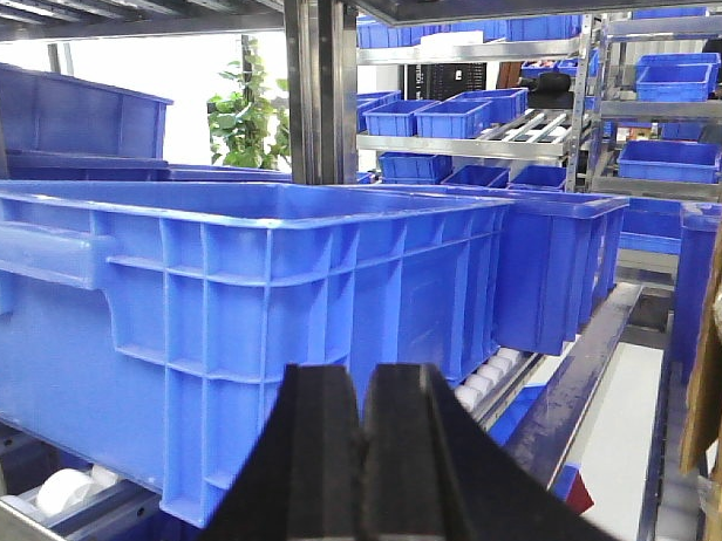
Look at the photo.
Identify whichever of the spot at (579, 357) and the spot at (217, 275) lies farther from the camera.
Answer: the spot at (579, 357)
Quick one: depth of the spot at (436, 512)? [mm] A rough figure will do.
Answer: approx. 75 mm
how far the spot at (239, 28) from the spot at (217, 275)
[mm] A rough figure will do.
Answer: approx. 961 mm
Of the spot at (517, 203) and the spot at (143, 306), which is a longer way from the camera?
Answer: the spot at (517, 203)
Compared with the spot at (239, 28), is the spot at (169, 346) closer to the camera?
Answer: yes
